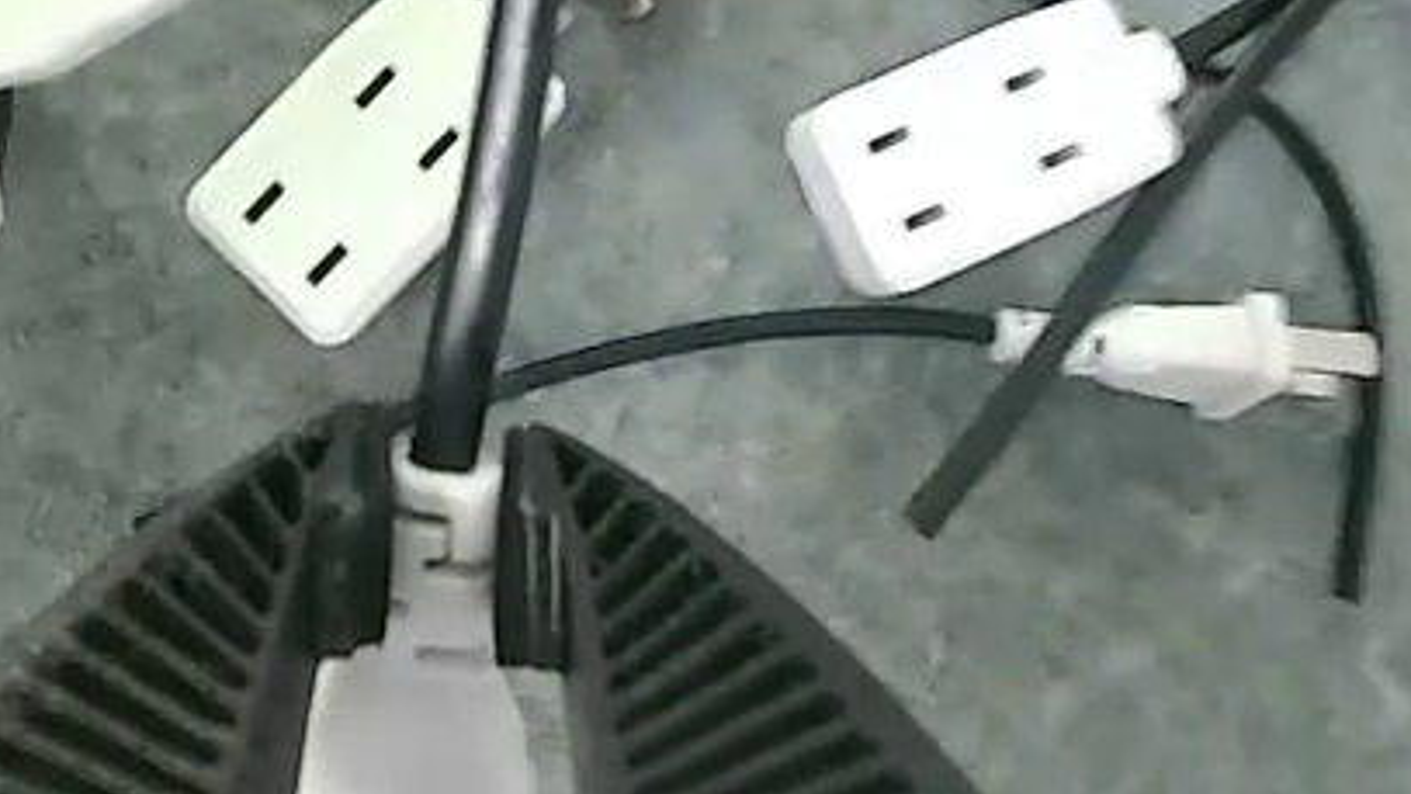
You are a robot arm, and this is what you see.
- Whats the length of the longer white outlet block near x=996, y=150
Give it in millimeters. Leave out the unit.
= 56
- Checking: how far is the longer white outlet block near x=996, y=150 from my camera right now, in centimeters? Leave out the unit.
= 22.0
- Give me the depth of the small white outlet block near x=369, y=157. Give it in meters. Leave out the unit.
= 0.211
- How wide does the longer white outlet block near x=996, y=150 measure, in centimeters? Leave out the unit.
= 3.0
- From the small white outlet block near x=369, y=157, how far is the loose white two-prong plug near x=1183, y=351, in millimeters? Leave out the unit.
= 118
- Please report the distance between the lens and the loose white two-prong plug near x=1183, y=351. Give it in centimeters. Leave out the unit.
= 22.3
